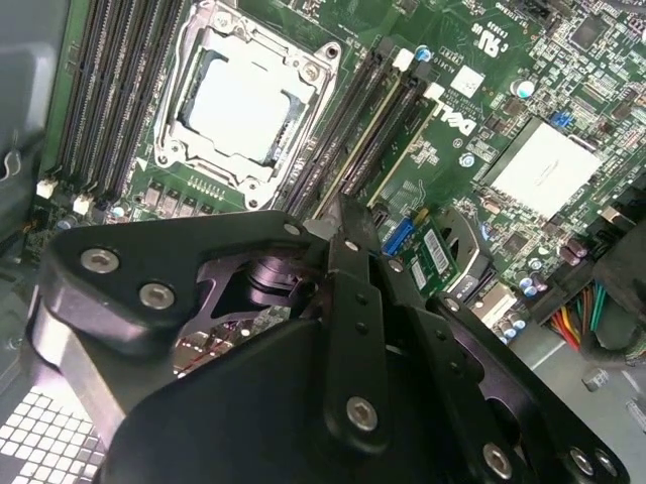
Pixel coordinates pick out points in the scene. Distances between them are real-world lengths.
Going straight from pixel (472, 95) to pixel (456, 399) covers 0.173 metres.
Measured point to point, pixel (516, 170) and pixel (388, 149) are 0.070 metres apart.
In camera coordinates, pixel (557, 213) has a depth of 0.237 metres.
